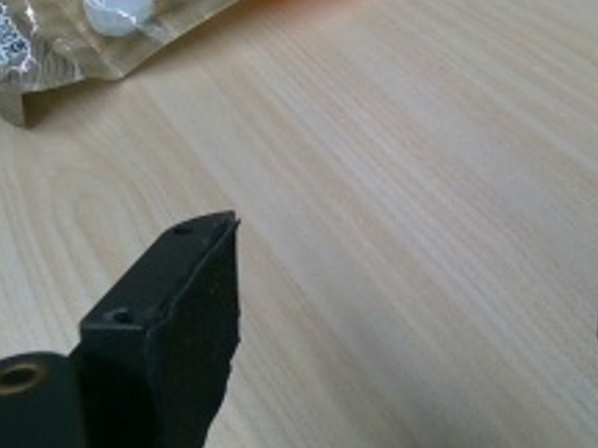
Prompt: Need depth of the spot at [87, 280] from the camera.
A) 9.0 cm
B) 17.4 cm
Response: B) 17.4 cm

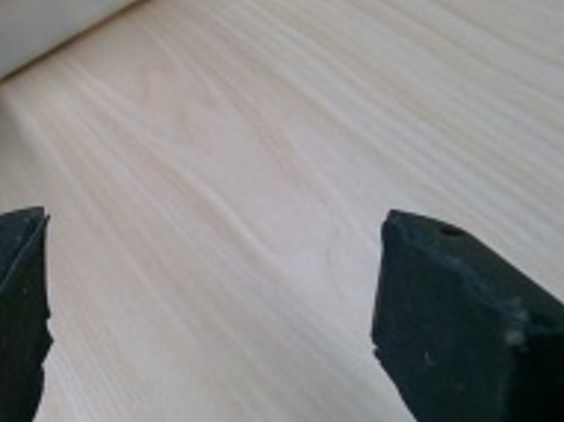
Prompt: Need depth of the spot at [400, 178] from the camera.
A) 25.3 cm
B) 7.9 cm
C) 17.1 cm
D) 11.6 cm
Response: A) 25.3 cm

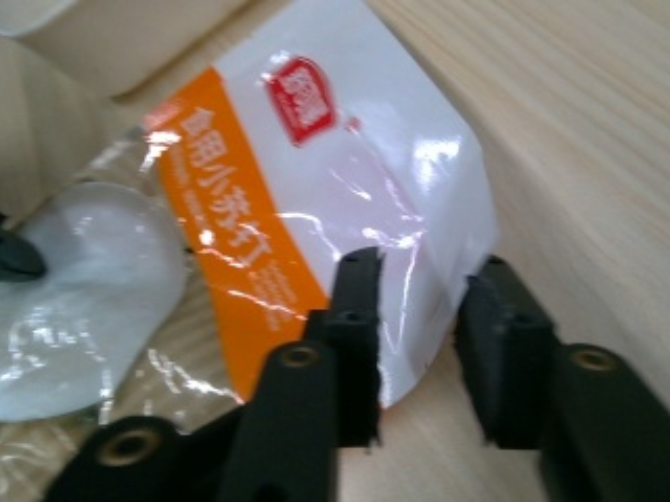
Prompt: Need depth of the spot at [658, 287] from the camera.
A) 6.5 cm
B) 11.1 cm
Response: B) 11.1 cm

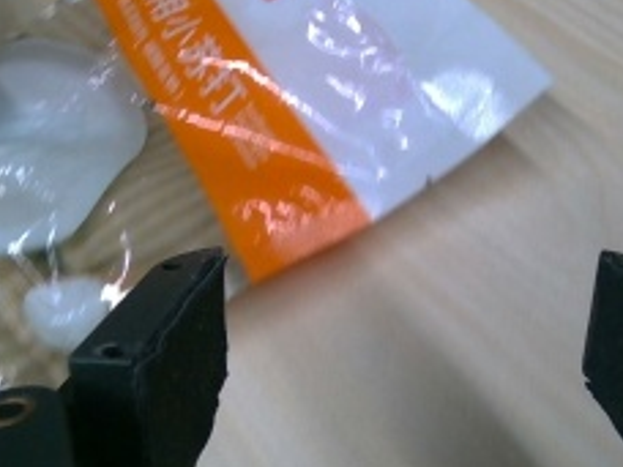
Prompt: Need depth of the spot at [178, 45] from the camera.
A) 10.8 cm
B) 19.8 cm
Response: B) 19.8 cm

